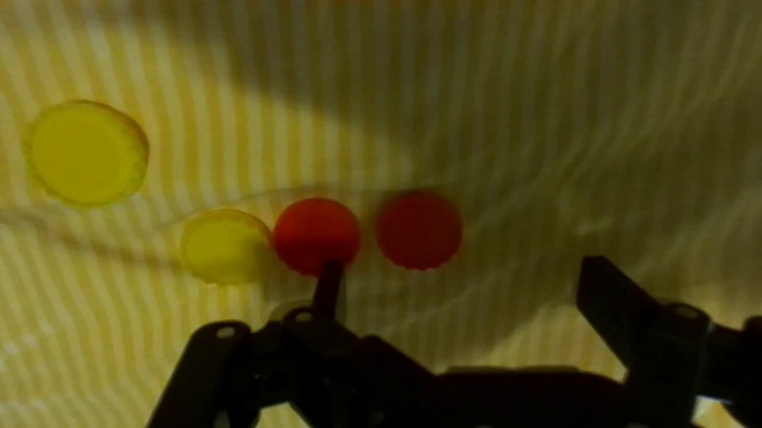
If the image were flipped vertically, which would be further left, the outlying yellow disc at (x=87, y=153) or the shaded red disc at (x=420, y=230)? Answer: the outlying yellow disc
Knock the shaded red disc at (x=420, y=230) into the outlying yellow disc at (x=87, y=153): which way does the outlying yellow disc at (x=87, y=153) go on camera, right or left? Answer: left
